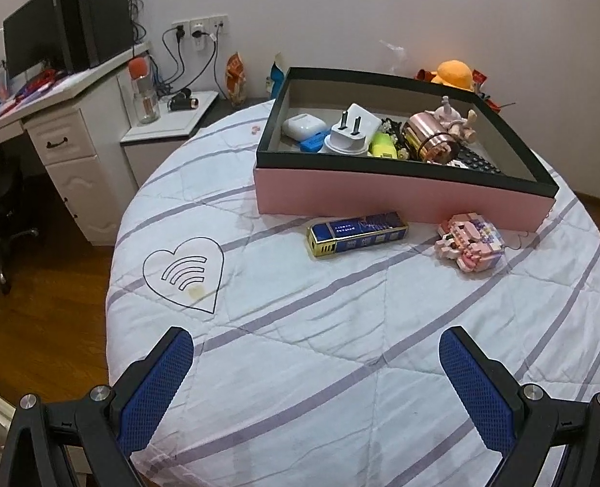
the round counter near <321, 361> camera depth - 0.166 meters
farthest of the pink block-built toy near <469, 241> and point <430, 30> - point <430, 30>
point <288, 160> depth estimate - 0.214 meters
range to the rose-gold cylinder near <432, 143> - 0.260 meters
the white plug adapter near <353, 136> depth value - 0.228 meters
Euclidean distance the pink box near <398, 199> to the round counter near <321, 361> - 0.140 meters
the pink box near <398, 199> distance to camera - 0.229 meters
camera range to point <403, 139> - 0.309 meters
